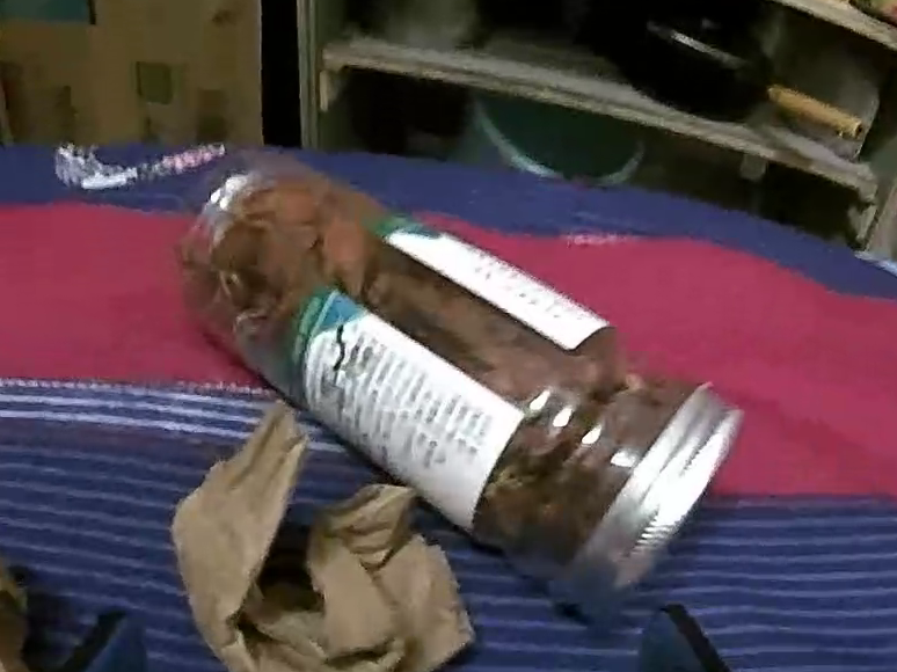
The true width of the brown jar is 5.3 centimetres.
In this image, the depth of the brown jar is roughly 14.3 centimetres.
